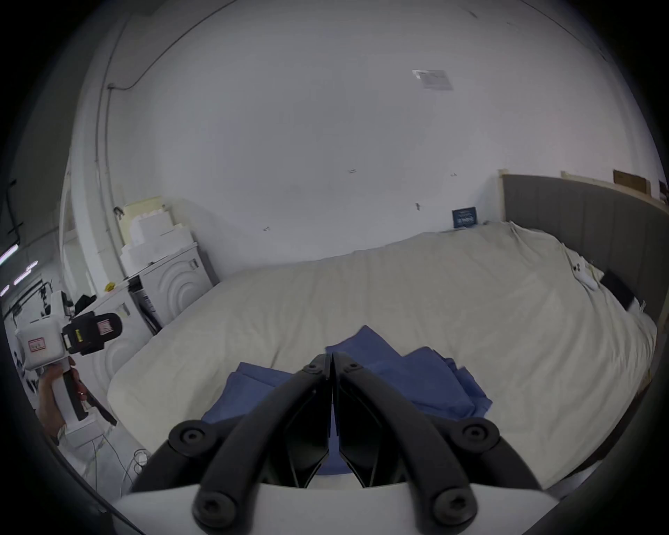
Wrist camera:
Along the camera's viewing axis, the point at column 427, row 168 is one thousand two millimetres out.
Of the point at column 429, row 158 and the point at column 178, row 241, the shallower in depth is the point at column 429, row 158.
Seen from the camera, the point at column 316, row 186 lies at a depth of one thousand one hundred thirty-six millimetres.
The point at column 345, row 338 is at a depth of five hundred seven millimetres.
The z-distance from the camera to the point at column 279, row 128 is one thousand nine millimetres.
